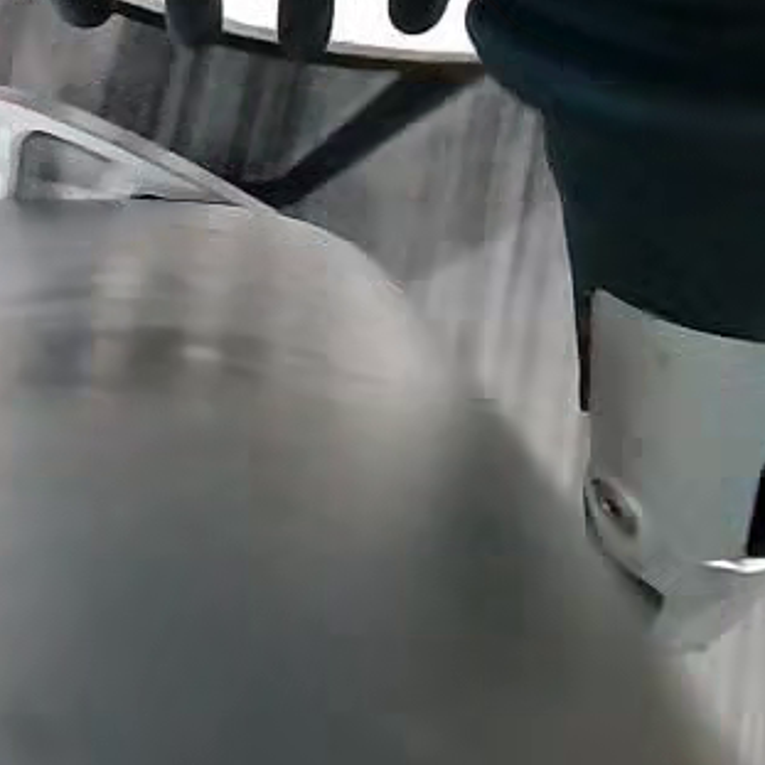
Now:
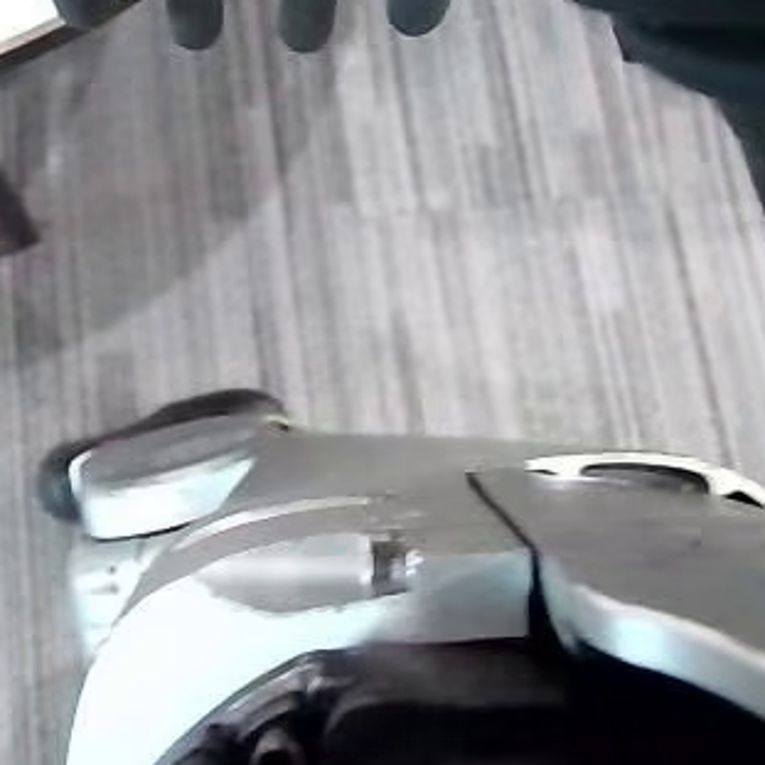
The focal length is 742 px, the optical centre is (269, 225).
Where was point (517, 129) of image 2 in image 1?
hidden
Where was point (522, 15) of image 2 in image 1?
out of view
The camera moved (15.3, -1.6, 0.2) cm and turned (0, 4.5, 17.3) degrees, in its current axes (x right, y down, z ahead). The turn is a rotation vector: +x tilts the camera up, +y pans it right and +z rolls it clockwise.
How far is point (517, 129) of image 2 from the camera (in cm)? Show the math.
Match in image 1: hidden, so can't triangulate
Depth ≈ 77.3 cm
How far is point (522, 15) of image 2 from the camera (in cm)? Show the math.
Match in image 1: out of view, so can't triangulate
Depth ≈ 79.7 cm
